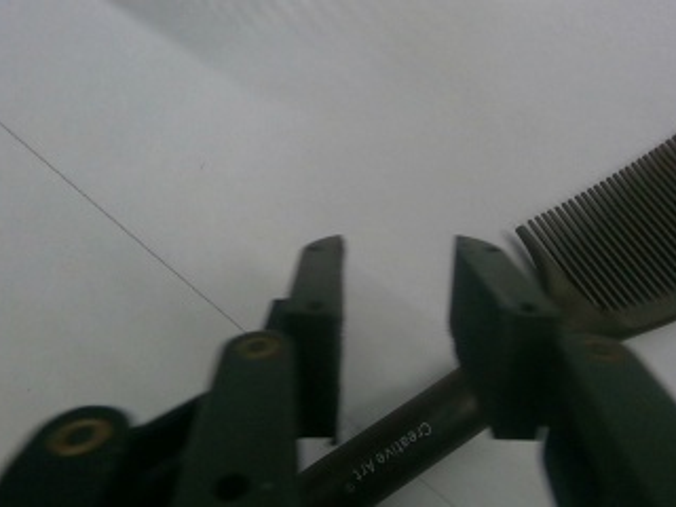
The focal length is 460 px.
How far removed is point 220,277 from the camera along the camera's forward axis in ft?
0.523

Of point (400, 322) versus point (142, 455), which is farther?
point (400, 322)

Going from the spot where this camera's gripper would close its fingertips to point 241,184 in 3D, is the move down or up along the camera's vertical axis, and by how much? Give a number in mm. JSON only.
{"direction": "up", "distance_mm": 33}

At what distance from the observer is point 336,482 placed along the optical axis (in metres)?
0.123

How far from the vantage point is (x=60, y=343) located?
0.526 ft

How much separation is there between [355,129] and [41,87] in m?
0.125

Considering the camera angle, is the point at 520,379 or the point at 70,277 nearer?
the point at 520,379

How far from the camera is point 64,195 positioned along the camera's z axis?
171mm

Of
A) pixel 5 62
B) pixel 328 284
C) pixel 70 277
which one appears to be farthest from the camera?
pixel 5 62

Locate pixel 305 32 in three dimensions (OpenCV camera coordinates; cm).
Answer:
(-1.2, -8.5, 17.6)

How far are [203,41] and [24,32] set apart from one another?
7.5 centimetres

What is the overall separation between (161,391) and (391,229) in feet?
0.309

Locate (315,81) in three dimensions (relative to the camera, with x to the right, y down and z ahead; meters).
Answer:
(-0.008, -0.064, 0.171)

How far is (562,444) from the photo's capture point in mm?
66

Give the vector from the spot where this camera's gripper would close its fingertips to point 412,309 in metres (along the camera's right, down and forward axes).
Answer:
(0.012, 0.010, 0.039)

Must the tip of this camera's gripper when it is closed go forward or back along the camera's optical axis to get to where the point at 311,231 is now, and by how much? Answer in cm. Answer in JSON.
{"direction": "forward", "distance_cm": 4.8}

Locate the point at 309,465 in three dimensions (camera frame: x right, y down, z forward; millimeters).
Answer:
(-8, 64, 137)

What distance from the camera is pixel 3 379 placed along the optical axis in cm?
16.0

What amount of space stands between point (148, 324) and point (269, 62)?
10.5 centimetres

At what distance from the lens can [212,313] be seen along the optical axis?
0.516 feet

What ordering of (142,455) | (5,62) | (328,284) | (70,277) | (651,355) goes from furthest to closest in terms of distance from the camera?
1. (5,62)
2. (70,277)
3. (651,355)
4. (328,284)
5. (142,455)

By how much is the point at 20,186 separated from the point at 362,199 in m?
0.127

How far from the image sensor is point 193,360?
155 mm

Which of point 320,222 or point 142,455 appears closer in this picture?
point 142,455

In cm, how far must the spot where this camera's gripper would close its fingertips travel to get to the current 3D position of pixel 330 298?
3.4

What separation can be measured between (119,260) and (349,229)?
8.2 centimetres

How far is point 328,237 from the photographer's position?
0.155 meters
